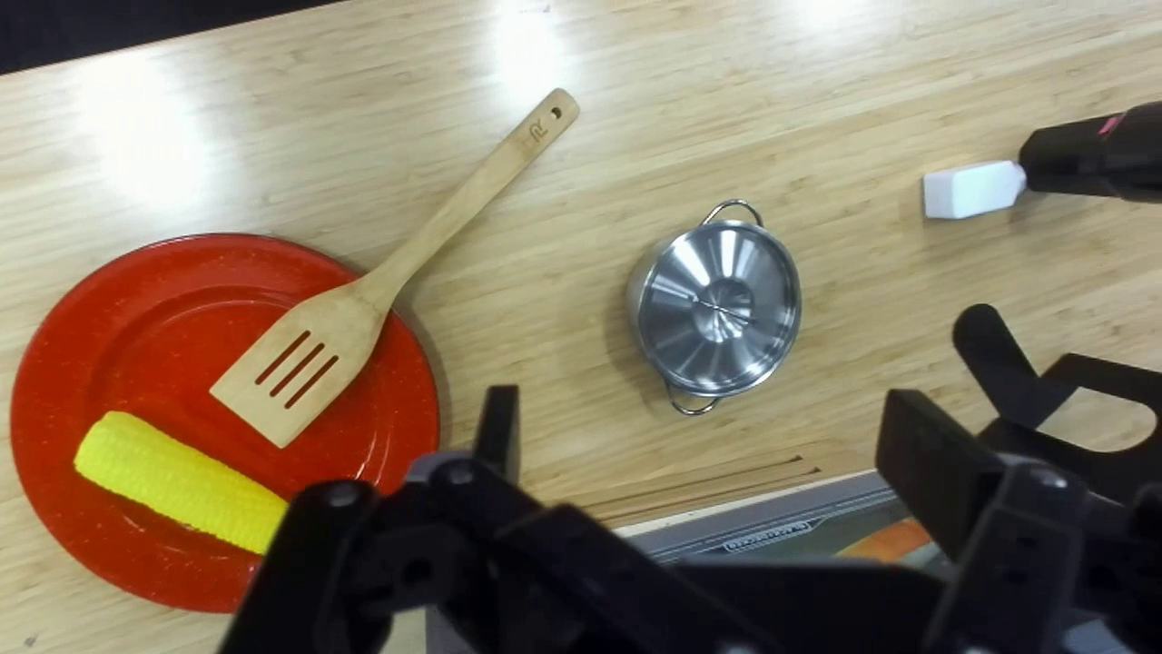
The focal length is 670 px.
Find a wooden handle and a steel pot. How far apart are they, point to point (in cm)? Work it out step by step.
Wooden handle: at (538, 130), depth ≈ 44.6 cm
Steel pot: at (712, 292), depth ≈ 44.7 cm
Offset across the image ≈ 15.9 cm
Depth offset = 44.7 - 44.6 = 0.1 cm
Straight-line distance = sqrt(offset across the image^2 + depth offset^2) = sqrt(15.9^2 + 0.1^2) = 15.9 cm
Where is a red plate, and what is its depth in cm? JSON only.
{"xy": [155, 323], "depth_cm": 42.1}
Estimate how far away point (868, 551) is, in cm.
42.0
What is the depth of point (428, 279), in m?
0.462
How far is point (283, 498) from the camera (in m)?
0.463
